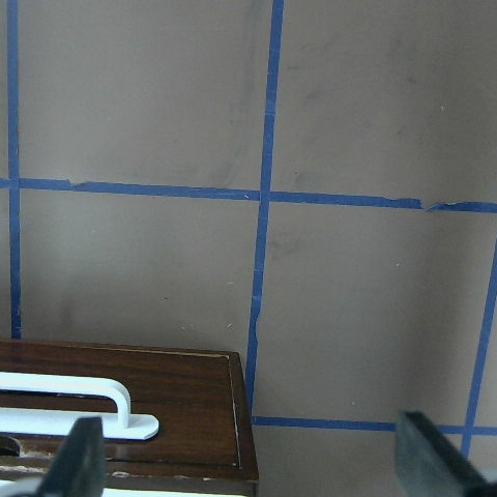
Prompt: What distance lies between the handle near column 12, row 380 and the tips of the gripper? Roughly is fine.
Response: 9 in

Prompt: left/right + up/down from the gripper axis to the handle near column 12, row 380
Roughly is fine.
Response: left by 6 in, then down by 2 in

